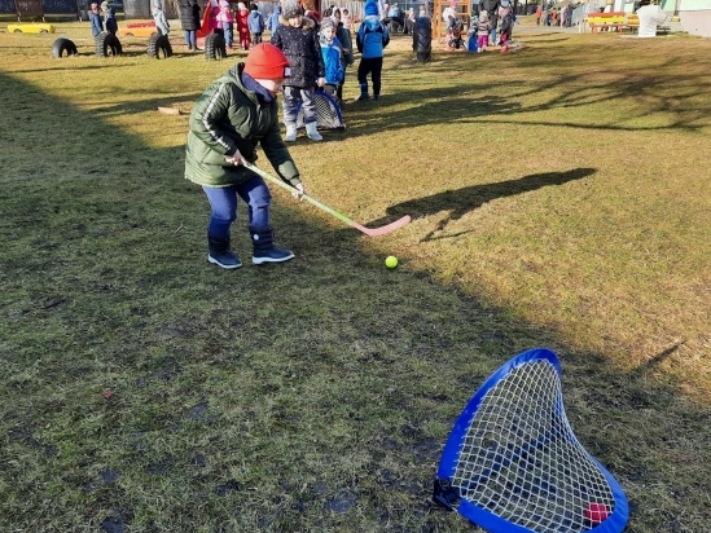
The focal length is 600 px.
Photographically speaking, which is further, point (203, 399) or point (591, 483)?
point (203, 399)

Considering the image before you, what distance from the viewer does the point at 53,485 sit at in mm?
2638

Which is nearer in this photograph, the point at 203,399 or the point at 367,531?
the point at 367,531

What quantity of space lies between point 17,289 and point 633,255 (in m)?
4.72

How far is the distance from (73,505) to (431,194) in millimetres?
4744

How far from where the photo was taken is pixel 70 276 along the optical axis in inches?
180

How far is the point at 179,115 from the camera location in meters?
10.4

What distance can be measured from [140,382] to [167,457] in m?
0.66

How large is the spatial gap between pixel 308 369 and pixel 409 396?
61 cm

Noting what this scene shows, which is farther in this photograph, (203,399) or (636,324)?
(636,324)

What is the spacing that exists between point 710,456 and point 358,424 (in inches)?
66.0

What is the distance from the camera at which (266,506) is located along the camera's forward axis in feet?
8.32

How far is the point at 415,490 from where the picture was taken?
262 cm

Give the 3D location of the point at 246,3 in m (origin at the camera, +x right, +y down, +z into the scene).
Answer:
(-4.82, -11.73, 27.03)

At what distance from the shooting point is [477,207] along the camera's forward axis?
6.06m

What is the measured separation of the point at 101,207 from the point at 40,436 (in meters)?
3.48

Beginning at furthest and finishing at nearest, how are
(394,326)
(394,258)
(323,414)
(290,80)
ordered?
(290,80) > (394,258) > (394,326) > (323,414)

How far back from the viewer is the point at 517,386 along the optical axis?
2.70 m

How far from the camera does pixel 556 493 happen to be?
8.47ft

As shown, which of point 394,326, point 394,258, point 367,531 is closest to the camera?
point 367,531

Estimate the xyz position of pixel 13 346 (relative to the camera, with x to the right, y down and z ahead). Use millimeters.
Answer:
(-2003, 468, 3634)

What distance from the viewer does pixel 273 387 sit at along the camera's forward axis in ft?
10.8

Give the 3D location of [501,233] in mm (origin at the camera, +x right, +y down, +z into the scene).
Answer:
(1321, -298, 5359)
